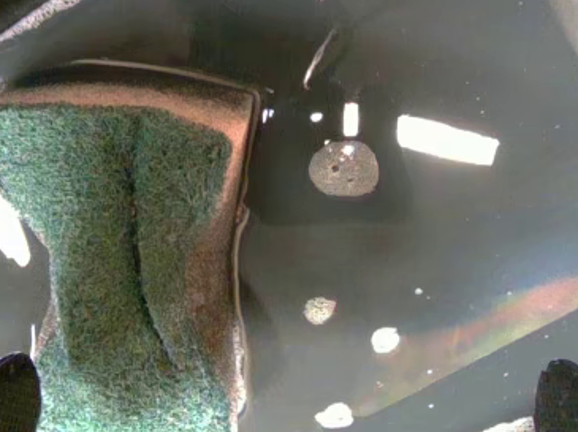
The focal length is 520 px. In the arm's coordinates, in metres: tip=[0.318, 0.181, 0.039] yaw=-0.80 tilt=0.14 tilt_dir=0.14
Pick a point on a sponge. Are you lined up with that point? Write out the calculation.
Sponge: at (136, 263)
Going straight down, the gripper lands at: (272, 276)
Error right in the image ≈ -0.028 m
Error up in the image ≈ 0.017 m
Image right, in the arm's axes = (cos(yaw), sin(yaw)) = (cos(-0.80), sin(-0.80)) = (0.697, -0.717)
Image up, in the arm's axes = (-sin(yaw), cos(yaw)) = (0.717, 0.697)
Move = error right · image right + error up · image up = -0.028 · (0.697, -0.717) + 0.017 · (0.717, 0.697) = (-0.007, 0.032) m
New position = tip + move = (0.318, 0.181) + (-0.007, 0.032) = (0.311, 0.213) m
Length of the move = √((-0.007)² + 0.032²) = 0.033 m
Lined up (within 0.02 m)? 0.033 ≥ 0.02, so no
